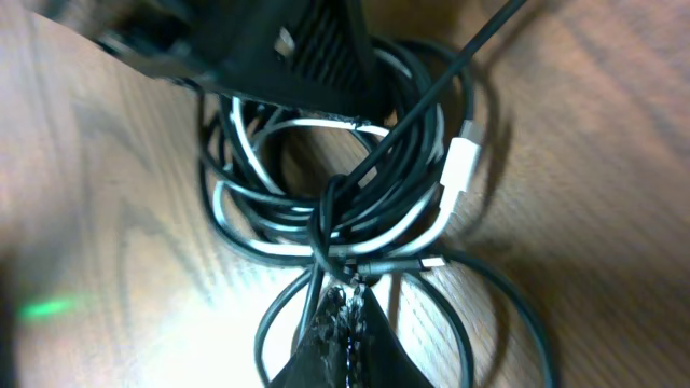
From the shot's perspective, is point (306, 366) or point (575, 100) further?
point (575, 100)

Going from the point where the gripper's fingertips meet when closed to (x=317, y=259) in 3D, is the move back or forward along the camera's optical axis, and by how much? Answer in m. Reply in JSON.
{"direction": "forward", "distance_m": 0.032}

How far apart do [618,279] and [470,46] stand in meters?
0.098

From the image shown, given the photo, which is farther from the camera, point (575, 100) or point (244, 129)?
point (244, 129)

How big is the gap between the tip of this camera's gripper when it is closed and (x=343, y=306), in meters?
0.010

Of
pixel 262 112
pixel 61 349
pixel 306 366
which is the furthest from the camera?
pixel 61 349

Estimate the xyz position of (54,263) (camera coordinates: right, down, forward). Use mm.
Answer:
(-216, 53, 260)

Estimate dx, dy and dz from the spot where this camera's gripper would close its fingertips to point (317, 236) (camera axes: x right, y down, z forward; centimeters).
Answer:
(-0.9, -1.9, 3.4)

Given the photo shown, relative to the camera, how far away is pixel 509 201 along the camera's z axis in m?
0.134

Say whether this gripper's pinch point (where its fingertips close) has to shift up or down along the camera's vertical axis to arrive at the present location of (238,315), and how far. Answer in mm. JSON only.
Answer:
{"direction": "down", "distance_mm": 29}

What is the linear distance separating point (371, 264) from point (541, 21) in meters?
0.117

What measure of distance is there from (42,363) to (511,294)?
0.315m

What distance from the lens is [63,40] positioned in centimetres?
29.8

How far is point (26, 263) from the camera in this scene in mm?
276

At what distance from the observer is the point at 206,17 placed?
82 millimetres

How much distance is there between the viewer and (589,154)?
0.410 ft

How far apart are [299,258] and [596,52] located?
138mm

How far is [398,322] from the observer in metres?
0.146

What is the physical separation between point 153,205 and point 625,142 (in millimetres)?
241

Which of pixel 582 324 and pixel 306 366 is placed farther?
pixel 582 324

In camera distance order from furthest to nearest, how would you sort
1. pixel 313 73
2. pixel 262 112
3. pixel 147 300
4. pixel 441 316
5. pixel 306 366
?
pixel 147 300
pixel 262 112
pixel 441 316
pixel 313 73
pixel 306 366

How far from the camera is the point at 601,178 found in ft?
0.401

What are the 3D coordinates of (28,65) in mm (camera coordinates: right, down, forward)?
(-287, -117, 318)

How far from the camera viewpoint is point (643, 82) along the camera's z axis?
12.1cm

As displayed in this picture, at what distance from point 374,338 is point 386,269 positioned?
6.4 centimetres

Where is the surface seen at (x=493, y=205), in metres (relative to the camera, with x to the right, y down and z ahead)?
(0.059, 0.005, 0.136)

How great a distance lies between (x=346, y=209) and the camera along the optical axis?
5.40 inches
